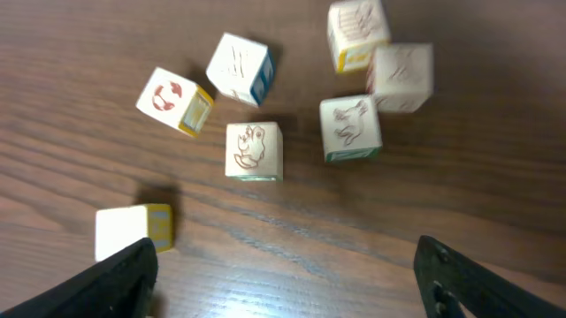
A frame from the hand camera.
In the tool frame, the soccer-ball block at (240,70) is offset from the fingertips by 2.4 cm to the left, 4.7 cm up and 10.6 cm forward.
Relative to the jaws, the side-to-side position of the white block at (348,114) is 3.7 cm to the right.
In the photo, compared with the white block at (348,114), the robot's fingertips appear lower.
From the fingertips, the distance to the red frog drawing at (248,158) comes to 7.7 cm.
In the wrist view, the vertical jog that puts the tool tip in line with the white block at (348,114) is 2.7 cm up.
